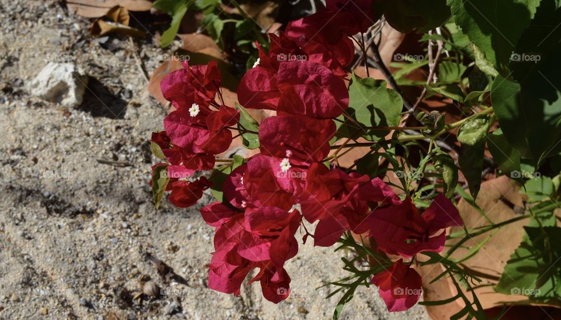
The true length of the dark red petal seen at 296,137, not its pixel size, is 3.2 cm.
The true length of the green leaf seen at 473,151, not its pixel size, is 3.9 cm.
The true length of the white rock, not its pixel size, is 3.9 cm.
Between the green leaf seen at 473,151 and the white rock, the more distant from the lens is the white rock.
